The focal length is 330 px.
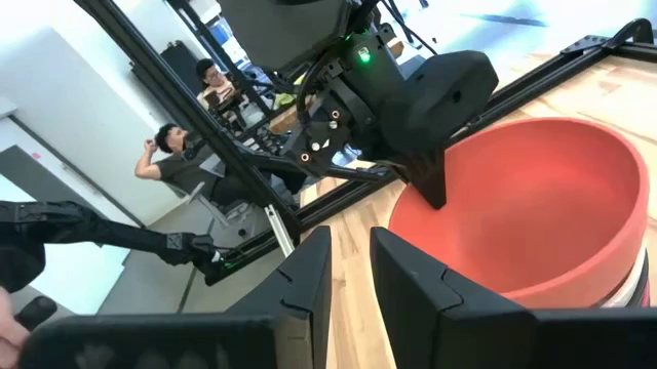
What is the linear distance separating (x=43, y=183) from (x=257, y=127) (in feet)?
11.150

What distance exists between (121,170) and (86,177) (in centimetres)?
46.3

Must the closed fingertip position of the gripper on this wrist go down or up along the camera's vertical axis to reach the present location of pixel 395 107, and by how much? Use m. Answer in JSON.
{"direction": "up", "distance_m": 0.066}

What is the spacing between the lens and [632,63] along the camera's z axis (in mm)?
587

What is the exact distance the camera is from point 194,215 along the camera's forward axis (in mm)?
3984

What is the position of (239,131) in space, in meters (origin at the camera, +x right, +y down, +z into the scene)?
(-0.515, -0.305, 1.999)

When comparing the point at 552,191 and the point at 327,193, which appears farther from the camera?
the point at 327,193

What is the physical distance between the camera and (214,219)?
3495 millimetres

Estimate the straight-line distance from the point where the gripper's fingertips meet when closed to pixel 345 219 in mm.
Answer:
626

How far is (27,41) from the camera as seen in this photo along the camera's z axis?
3.671 meters

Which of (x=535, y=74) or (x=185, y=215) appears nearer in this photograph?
(x=535, y=74)

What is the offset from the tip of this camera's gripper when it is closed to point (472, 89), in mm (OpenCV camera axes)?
(72, -71, 79)

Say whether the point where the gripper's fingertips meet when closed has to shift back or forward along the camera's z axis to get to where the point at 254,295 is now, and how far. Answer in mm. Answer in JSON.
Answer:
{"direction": "back", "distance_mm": 47}

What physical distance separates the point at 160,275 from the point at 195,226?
0.601 meters

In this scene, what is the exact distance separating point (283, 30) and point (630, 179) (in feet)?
0.673

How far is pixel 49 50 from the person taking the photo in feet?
12.240

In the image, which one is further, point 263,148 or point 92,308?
point 92,308

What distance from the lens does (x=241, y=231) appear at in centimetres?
287.5

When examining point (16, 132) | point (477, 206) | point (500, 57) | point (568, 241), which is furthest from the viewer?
point (16, 132)

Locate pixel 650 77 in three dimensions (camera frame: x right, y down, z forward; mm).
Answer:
(529, -172, 541)

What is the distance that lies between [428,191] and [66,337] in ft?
0.844

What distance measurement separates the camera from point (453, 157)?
0.265 meters

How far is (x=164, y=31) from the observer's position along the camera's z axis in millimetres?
3701

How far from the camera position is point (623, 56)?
611 millimetres

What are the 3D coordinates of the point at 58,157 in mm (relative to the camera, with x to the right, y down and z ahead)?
(-3357, -318, 4149)

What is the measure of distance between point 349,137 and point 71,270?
13.946 ft

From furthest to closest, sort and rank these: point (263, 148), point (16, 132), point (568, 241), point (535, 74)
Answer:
1. point (16, 132)
2. point (263, 148)
3. point (535, 74)
4. point (568, 241)
